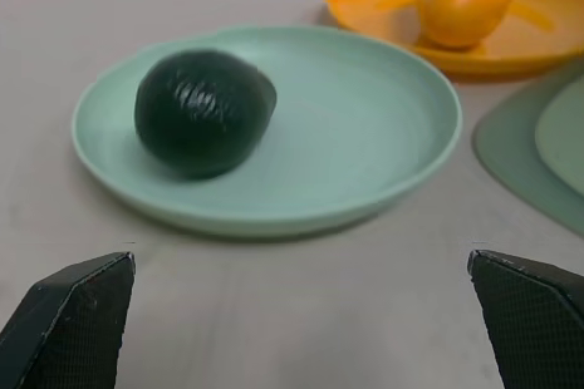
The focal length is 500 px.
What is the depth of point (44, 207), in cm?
22.3
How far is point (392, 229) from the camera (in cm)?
20.4
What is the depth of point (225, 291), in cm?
18.4
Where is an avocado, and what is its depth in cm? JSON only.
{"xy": [205, 104], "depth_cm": 20.6}
